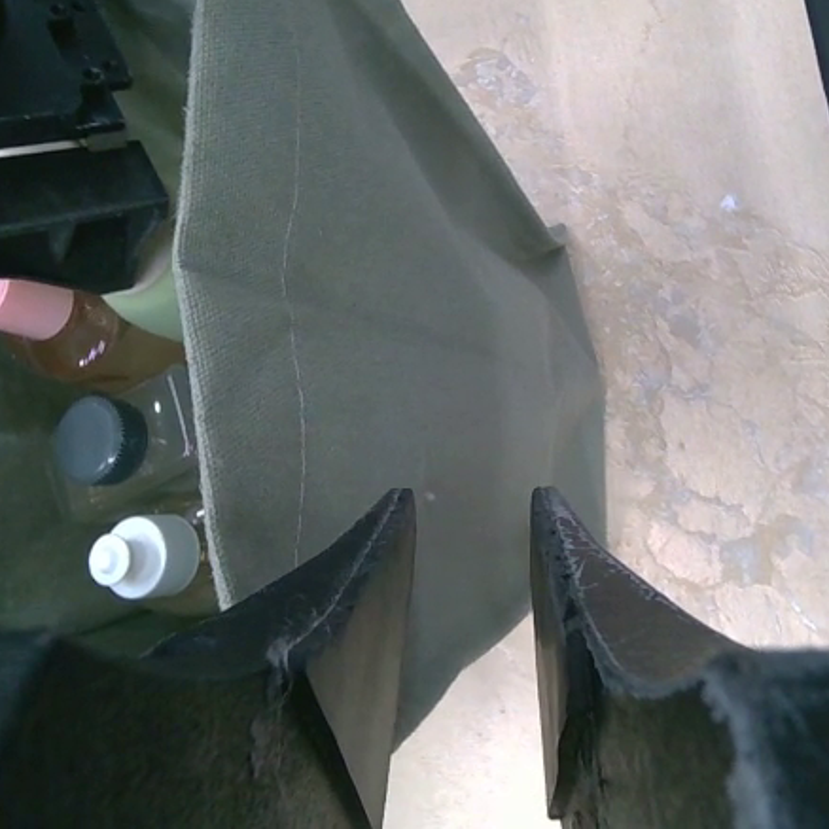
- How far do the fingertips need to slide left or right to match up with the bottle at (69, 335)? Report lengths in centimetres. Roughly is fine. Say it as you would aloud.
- Left: eighteen centimetres
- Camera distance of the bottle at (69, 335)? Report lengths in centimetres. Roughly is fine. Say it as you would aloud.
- Thirty-one centimetres
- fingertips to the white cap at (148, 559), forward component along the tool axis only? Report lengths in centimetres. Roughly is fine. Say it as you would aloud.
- Five centimetres
